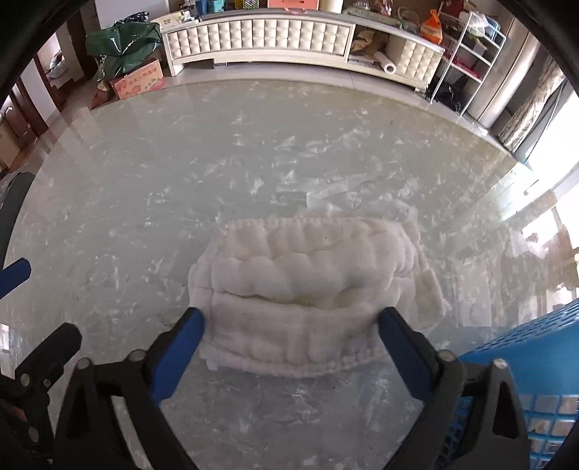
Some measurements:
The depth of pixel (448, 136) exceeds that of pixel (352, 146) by 1.2 in.
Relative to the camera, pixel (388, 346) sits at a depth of 3.6 in.
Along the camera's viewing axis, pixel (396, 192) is 6.5 in out.
